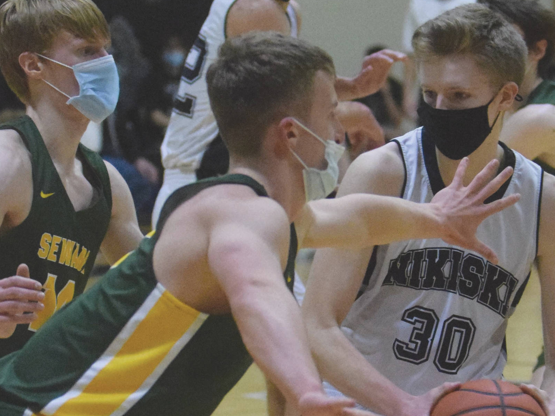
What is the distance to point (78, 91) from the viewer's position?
6.26 metres

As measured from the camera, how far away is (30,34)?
620 cm

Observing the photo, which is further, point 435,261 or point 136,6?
point 136,6

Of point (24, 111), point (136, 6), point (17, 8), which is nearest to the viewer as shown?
point (17, 8)

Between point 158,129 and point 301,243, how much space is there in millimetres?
17815

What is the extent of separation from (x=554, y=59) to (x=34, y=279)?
376 centimetres

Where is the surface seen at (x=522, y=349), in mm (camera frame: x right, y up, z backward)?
(1678, -974, -12998)

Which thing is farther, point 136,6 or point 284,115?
point 136,6

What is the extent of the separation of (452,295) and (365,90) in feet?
8.74

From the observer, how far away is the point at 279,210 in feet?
13.4

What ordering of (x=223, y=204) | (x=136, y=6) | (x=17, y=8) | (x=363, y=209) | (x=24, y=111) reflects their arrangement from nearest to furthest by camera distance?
(x=223, y=204) < (x=363, y=209) < (x=17, y=8) < (x=24, y=111) < (x=136, y=6)

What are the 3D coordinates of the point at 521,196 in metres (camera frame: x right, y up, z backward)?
(0.76, 0.04, -5.88)

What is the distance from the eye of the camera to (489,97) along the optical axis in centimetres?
589

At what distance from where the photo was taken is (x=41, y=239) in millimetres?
5801

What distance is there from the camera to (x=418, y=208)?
5196 mm

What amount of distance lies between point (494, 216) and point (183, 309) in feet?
6.16

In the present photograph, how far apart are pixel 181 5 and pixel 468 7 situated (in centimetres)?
1846

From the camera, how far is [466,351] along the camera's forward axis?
588cm

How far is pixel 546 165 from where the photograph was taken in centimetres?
835

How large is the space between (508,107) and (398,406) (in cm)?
132

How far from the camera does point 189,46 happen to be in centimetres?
2384

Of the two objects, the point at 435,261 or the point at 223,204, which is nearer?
the point at 223,204

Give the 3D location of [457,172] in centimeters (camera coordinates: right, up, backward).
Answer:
(50, 10, -525)
